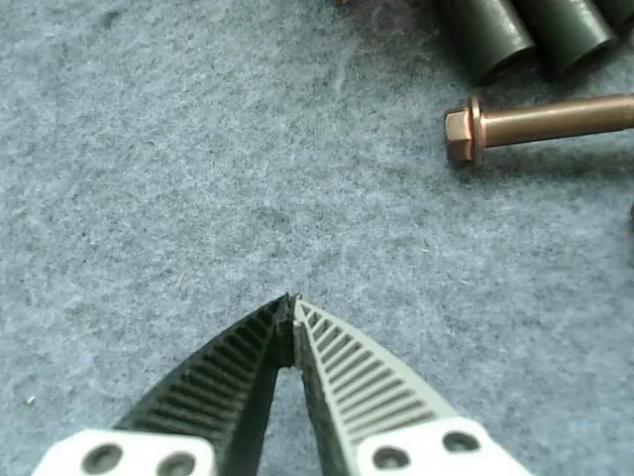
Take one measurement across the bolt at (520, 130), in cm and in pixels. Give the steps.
Real span ~ 4.5 cm
Opposite edges: (445, 132), (619, 129)
Apparent span = sqrt((619 - 445)**2 + (132 - 129)**2) = 174 px
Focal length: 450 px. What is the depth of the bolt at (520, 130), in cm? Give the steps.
Distance = focal length * real span / apparent span = 450 * 4.5 / 174 = 11.6 cm
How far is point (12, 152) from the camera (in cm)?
16.6
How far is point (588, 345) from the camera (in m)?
0.125
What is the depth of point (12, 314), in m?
0.159
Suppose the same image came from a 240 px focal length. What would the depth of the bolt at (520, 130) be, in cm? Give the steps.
Distance = focal length * real span / apparent span = 240 * 4.5 / 174 = 6.2 cm
